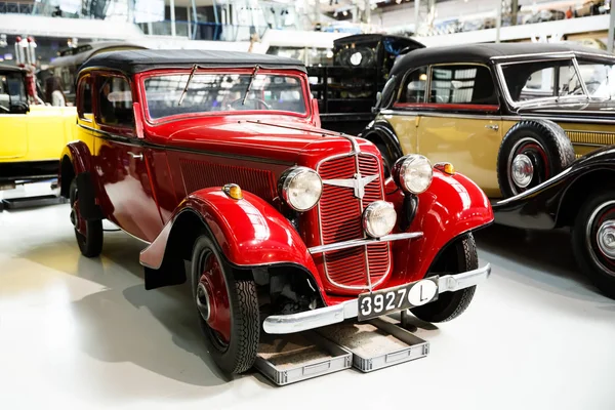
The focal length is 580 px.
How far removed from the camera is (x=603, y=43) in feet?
47.4

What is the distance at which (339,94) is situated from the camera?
30.0 feet

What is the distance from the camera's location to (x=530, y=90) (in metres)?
5.65

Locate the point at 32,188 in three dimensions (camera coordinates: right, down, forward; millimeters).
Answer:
(-4199, -258, 8805)

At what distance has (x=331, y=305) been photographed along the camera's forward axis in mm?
2680

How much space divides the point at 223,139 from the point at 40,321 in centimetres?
167

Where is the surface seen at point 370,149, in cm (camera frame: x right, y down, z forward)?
(33, -29, 303)

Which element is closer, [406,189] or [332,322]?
[332,322]

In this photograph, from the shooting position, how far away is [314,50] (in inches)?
756

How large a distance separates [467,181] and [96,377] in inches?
90.0

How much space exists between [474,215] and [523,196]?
4.72 feet

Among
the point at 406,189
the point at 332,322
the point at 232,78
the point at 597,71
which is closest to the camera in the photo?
the point at 332,322

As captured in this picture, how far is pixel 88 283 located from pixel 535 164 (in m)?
3.59

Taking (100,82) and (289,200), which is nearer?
(289,200)

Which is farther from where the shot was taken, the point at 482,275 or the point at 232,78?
the point at 232,78

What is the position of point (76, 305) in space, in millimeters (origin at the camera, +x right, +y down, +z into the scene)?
(-1569, 685, 3918)

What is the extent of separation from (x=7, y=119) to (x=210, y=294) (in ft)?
16.9

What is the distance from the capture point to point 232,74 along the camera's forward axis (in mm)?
4074

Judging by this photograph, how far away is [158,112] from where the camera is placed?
154 inches

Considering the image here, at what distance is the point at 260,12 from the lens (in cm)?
1911

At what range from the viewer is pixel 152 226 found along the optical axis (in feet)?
13.4

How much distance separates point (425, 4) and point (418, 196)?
74.9 feet

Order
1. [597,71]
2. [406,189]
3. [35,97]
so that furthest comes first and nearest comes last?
1. [35,97]
2. [597,71]
3. [406,189]
